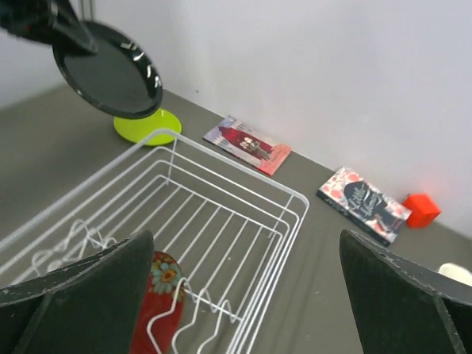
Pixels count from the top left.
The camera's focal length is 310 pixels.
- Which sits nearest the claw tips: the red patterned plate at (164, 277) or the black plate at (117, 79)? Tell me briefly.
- closer: the red patterned plate
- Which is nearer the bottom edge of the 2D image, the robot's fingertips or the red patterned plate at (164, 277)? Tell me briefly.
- The red patterned plate at (164, 277) is closer to the bottom edge than the robot's fingertips.
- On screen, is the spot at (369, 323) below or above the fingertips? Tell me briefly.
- The spot at (369, 323) appears below the fingertips in the photo.
